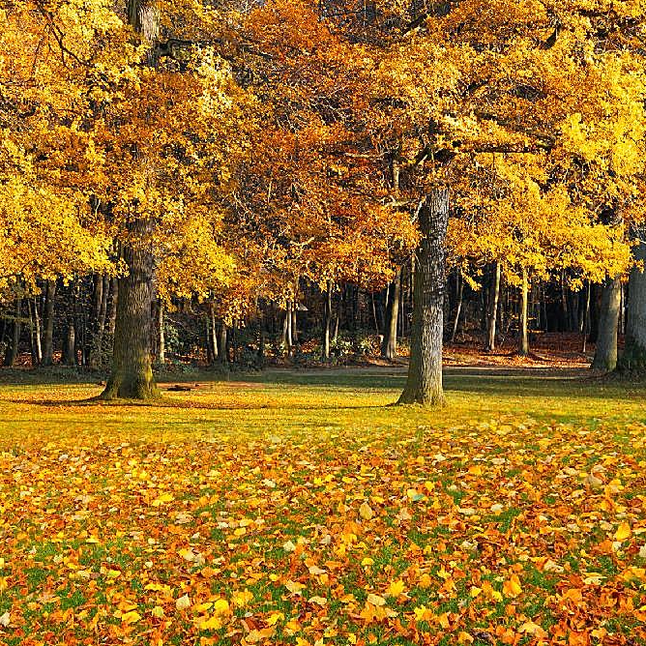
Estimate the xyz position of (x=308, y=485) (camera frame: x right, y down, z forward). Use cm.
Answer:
(-15, 159, 1020)

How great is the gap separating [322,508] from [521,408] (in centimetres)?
881

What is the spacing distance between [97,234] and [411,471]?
32.4 ft

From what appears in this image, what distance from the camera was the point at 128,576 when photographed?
309 inches

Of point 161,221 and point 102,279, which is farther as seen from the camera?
point 102,279

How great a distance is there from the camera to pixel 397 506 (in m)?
9.02

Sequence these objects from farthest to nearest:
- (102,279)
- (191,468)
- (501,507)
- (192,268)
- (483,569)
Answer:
1. (102,279)
2. (192,268)
3. (191,468)
4. (501,507)
5. (483,569)

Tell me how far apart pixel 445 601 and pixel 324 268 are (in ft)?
41.9

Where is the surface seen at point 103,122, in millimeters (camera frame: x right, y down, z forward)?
(-4014, -3683, 18620)

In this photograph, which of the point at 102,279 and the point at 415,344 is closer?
the point at 415,344

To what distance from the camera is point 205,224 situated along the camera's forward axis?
18.9m

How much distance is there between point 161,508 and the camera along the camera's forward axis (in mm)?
9823

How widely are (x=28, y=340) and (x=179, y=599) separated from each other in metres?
46.4

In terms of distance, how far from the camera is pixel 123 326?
2098 cm

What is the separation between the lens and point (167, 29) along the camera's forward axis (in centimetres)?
2155

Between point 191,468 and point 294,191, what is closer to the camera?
point 191,468

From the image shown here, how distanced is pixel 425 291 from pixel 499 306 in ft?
119

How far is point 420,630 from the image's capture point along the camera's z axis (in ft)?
20.7

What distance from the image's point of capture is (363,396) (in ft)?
75.0

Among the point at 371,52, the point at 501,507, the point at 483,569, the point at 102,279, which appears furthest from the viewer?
the point at 102,279

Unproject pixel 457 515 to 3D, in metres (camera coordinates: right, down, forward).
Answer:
(1.07, 1.55, 8.56)

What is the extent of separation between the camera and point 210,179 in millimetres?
19322

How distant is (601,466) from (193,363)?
3566 cm
